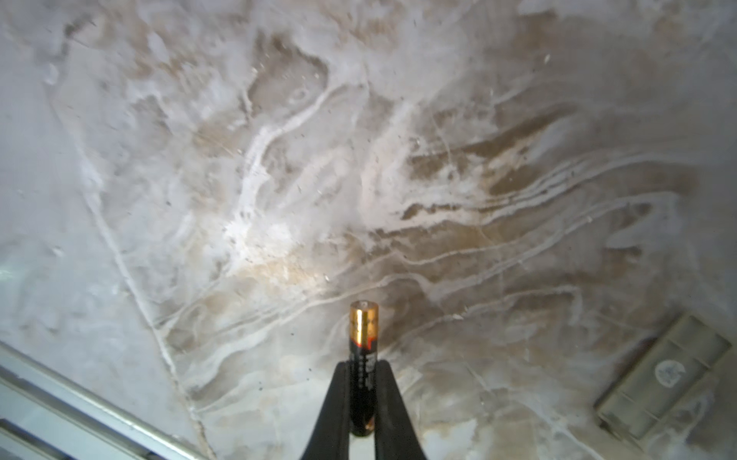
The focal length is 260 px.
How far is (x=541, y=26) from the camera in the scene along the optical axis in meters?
0.10

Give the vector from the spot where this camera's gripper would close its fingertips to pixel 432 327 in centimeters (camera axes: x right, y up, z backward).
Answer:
(3.3, 0.8, -2.3)

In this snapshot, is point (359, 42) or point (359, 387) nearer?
point (359, 387)

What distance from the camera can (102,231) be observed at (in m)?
0.12

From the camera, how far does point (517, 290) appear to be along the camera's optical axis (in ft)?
0.37

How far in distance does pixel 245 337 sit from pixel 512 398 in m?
0.13

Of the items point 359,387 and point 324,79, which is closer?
point 359,387

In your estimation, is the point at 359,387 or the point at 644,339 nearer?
the point at 359,387

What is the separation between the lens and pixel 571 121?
10.2 cm

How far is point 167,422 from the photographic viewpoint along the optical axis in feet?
0.45

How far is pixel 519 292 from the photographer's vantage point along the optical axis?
0.11 metres

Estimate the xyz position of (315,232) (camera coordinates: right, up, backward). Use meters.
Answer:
(-0.021, -0.002, -0.116)

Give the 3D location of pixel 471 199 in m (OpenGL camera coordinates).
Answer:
(0.046, 0.011, -0.109)

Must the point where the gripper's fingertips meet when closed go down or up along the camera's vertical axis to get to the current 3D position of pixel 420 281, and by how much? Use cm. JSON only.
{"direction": "up", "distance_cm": 2.8}

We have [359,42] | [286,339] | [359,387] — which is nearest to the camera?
[359,387]

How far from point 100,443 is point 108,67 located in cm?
18.4

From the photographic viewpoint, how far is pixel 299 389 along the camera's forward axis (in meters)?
0.13

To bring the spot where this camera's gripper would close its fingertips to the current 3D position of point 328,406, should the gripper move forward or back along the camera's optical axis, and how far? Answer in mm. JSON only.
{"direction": "back", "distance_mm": 23}

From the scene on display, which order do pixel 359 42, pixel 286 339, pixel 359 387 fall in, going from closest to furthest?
pixel 359 387, pixel 359 42, pixel 286 339

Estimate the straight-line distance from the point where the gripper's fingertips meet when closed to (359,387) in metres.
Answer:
0.01

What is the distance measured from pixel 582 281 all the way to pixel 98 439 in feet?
0.85

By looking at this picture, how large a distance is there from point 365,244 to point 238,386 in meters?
0.10

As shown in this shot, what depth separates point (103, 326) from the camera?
0.13 metres

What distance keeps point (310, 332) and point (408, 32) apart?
128 mm

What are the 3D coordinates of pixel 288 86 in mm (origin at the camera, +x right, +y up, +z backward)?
(-31, 56, -109)

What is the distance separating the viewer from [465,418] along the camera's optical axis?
4.81 inches

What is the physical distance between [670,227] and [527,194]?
5.7cm
